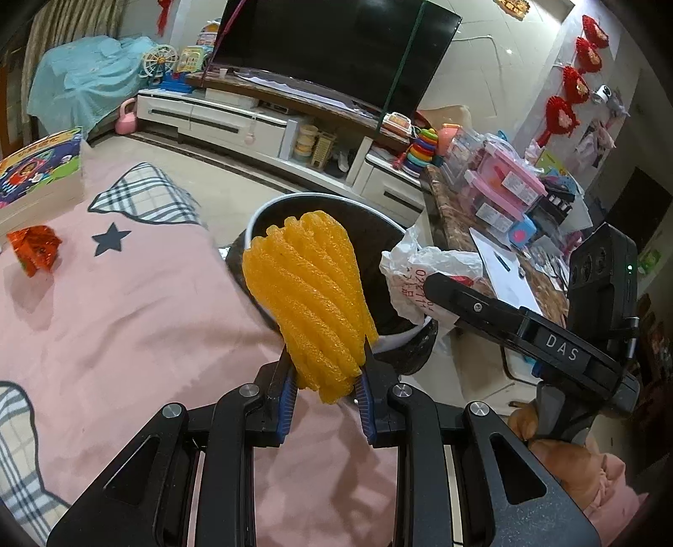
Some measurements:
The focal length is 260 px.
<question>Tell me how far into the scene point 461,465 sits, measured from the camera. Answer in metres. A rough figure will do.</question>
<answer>~0.05 meters.</answer>
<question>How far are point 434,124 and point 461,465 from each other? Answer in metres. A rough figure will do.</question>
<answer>~1.34 meters.</answer>
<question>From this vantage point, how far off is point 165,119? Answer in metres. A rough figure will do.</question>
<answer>~1.14 meters.</answer>
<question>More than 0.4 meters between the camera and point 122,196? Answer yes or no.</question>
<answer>No.</answer>
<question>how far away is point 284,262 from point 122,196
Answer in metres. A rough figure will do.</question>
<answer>~0.28 meters.</answer>
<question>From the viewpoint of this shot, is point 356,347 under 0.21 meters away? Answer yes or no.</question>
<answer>Yes.</answer>
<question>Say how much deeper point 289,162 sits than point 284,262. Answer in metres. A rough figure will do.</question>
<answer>~1.11 meters.</answer>
